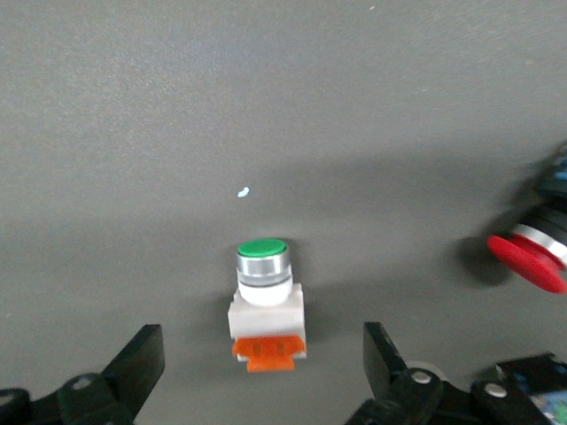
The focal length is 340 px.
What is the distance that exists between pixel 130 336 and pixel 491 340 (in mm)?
216

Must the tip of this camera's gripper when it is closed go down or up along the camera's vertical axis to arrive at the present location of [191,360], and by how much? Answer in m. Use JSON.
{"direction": "down", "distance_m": 0.026}

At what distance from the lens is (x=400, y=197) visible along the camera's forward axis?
0.18 metres

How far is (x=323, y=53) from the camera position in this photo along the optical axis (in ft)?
0.55

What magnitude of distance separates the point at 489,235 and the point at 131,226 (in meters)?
0.20

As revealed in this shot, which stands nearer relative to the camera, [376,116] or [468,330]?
[376,116]

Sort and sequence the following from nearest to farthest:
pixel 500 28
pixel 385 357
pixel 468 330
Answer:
pixel 385 357
pixel 500 28
pixel 468 330

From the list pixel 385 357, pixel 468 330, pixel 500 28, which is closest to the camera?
pixel 385 357

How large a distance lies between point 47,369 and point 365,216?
216 millimetres

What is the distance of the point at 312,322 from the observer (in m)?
0.20

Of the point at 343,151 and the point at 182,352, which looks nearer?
the point at 343,151

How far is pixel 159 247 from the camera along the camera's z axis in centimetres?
19.2

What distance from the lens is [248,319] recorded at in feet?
0.56

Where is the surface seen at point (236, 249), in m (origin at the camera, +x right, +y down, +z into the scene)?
(-0.027, 0.018, 0.191)

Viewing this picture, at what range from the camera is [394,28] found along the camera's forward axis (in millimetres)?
163

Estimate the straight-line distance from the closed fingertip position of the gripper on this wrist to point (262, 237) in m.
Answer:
0.06

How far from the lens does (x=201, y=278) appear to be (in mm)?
196

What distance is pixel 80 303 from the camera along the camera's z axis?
201 mm

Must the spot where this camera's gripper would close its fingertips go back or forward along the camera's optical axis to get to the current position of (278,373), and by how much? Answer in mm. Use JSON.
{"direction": "forward", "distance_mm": 46}

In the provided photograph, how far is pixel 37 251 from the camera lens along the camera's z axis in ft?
0.63

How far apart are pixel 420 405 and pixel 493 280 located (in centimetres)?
13.1

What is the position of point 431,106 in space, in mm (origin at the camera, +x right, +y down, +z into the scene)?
(73, -55, 171)

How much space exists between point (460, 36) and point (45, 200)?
230mm

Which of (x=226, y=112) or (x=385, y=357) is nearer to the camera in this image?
(x=385, y=357)

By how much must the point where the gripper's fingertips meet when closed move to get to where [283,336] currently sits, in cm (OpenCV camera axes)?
(0.9, -0.2, 0.8)

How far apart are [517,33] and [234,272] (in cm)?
18.7

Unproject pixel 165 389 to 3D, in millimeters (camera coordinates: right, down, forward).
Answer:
(-76, 109, 215)
